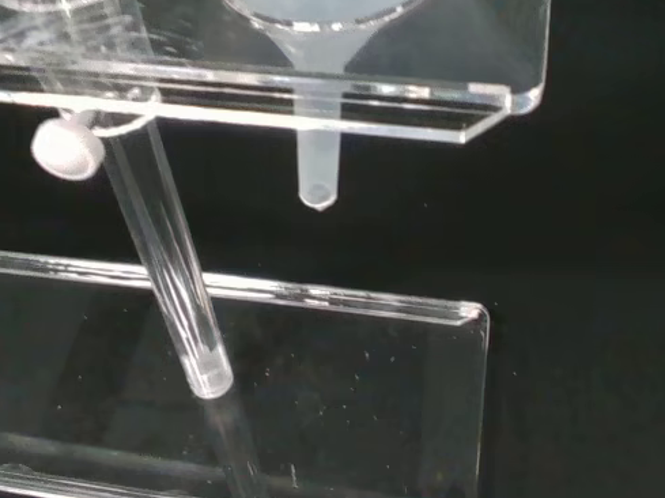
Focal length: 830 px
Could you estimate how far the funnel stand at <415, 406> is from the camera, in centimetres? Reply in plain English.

The range from the camera to the funnel stand at <415, 406> is 30.0 cm.

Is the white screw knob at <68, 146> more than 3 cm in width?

No

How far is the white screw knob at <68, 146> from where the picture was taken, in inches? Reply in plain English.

Along the camera's viewing axis, the white screw knob at <68, 146> is 7.0 in out.

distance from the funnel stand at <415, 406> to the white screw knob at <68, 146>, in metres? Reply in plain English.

Straight-line distance, the funnel stand at <415, 406> to the white screw knob at <68, 146>: 0.171 m.

